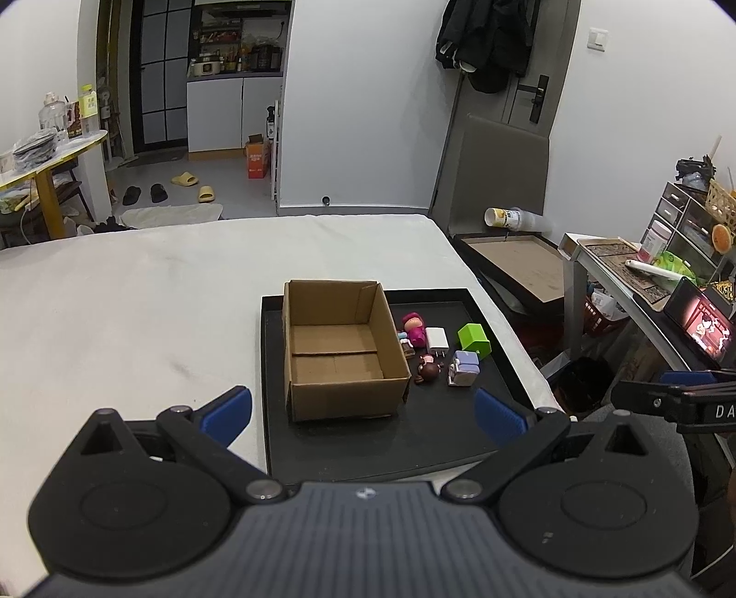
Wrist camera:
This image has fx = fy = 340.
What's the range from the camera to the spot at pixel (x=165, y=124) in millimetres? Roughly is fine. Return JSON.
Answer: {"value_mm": 2376}
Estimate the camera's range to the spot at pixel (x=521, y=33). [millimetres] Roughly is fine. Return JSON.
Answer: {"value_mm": 846}
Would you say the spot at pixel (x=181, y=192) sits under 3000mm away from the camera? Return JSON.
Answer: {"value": true}
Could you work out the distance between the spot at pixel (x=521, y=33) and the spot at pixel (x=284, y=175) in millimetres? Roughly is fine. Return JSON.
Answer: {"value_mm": 1267}
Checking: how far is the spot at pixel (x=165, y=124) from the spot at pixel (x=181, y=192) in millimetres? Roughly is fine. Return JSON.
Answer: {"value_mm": 1232}
